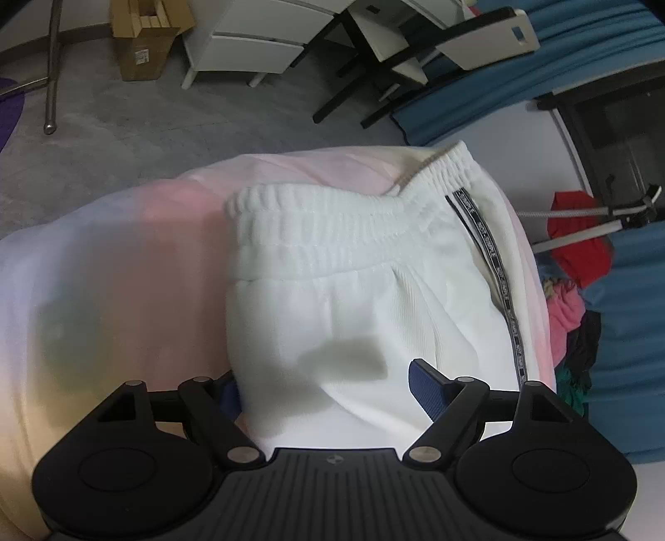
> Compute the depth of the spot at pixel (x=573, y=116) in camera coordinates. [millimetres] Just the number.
1151
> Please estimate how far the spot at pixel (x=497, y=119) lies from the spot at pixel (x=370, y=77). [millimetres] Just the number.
931
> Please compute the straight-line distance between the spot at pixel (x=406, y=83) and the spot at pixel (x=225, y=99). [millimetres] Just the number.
790
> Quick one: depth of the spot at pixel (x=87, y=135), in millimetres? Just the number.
657
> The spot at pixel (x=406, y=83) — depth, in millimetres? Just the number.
1154
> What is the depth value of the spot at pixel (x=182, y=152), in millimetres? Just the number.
867
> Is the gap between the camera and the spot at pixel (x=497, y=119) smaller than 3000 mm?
Yes.
